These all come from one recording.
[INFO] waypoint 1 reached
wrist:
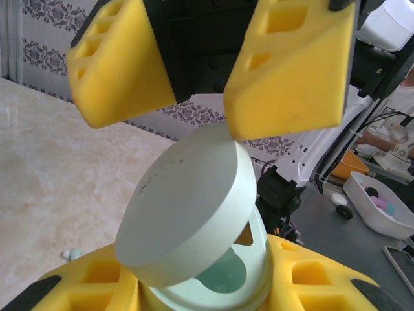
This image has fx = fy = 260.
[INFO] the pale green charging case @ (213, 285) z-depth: 2.6 inches
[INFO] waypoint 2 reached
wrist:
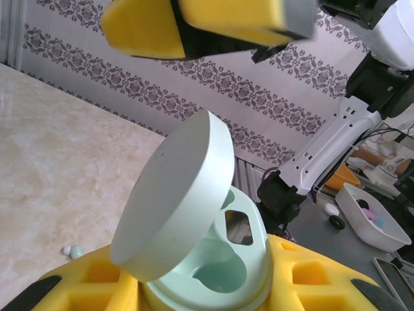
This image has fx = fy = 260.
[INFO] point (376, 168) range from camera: 51.4 inches
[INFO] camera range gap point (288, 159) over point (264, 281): 30.3 inches
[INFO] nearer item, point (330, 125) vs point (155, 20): point (155, 20)
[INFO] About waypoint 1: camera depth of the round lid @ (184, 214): 2.3 inches
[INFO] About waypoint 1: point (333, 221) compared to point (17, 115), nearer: point (17, 115)
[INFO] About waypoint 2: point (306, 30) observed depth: 4.7 inches
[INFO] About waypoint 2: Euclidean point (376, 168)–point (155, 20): 58.4 inches
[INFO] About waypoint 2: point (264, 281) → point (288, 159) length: 32.0 inches
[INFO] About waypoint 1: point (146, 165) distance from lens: 24.2 inches
